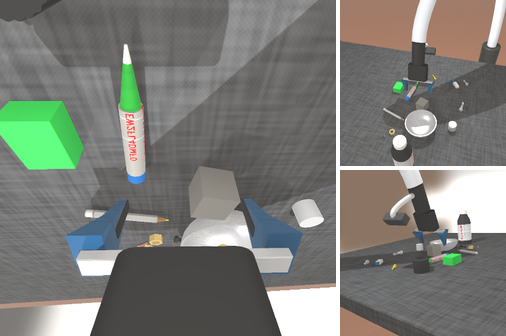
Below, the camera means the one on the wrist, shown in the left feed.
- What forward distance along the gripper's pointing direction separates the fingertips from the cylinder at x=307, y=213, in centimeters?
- 5.4 cm
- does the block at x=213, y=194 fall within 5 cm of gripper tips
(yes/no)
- Yes
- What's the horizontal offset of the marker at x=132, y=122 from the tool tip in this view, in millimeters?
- Left by 31 mm
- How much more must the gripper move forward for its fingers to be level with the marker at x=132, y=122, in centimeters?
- 0.8 cm
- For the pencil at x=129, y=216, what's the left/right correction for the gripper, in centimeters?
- Left by 6.1 cm
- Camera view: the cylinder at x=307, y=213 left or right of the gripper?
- Right
